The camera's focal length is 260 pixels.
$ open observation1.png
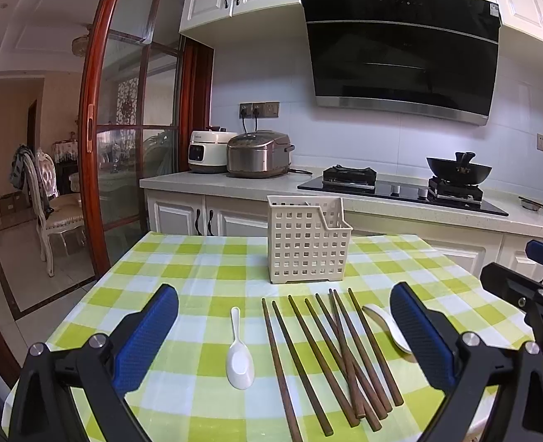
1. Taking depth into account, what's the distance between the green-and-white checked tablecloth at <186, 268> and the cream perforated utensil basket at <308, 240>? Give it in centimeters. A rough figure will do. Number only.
25
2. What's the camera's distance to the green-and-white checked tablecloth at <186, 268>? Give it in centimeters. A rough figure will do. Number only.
50
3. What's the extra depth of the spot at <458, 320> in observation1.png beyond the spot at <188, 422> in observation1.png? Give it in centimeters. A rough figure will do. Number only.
13
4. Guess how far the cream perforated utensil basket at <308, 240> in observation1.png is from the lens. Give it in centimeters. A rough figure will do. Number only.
44
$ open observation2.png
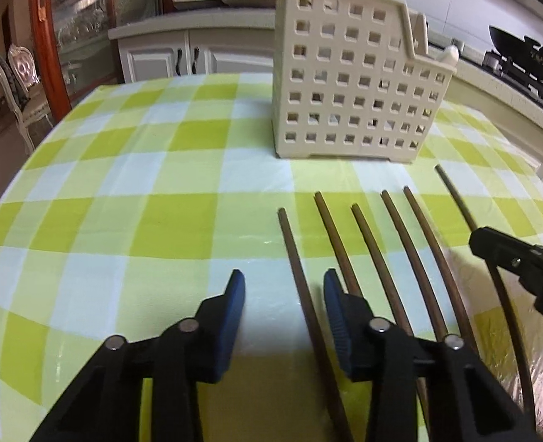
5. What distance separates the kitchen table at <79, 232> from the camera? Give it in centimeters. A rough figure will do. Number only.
16
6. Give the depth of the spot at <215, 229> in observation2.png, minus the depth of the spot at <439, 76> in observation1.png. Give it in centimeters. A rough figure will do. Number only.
-66
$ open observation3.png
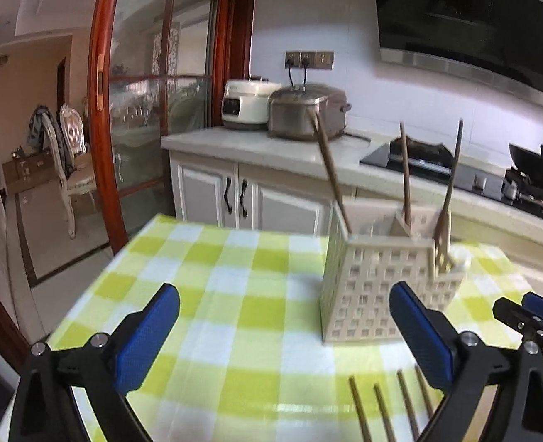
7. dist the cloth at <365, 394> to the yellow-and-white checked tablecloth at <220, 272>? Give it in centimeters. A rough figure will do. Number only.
26
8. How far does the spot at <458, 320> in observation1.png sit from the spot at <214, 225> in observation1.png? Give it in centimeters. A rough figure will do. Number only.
90
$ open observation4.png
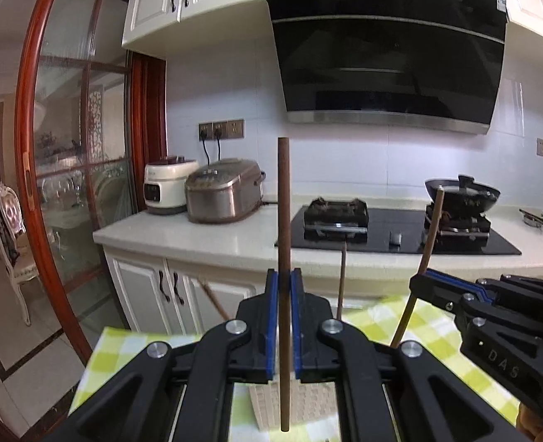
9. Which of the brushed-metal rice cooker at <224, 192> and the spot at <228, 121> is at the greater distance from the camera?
spot at <228, 121>
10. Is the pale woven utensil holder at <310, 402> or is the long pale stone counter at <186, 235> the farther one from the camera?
long pale stone counter
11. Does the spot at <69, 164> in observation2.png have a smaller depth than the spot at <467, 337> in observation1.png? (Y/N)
N
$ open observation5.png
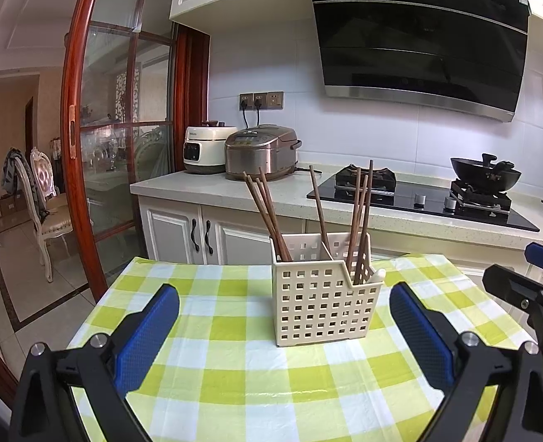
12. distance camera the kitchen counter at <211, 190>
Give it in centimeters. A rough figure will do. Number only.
87
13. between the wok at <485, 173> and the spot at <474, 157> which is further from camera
spot at <474, 157>
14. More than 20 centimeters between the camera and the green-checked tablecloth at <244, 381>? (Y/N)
Y
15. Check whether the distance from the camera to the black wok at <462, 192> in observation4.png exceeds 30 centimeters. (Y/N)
Y
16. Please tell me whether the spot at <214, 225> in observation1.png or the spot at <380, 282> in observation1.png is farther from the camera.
spot at <214, 225> in observation1.png
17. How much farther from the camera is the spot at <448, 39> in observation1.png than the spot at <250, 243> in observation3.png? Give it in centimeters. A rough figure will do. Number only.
23
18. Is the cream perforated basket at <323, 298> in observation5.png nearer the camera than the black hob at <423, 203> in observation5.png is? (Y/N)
Y
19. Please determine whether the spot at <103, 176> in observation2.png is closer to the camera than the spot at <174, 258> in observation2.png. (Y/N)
N
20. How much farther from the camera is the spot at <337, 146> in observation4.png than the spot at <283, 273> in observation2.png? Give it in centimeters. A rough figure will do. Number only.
93
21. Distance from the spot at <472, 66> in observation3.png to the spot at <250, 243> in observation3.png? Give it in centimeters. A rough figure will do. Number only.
101
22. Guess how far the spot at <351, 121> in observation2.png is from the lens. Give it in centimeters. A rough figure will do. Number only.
19
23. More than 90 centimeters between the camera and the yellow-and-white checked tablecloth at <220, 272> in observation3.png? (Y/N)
N
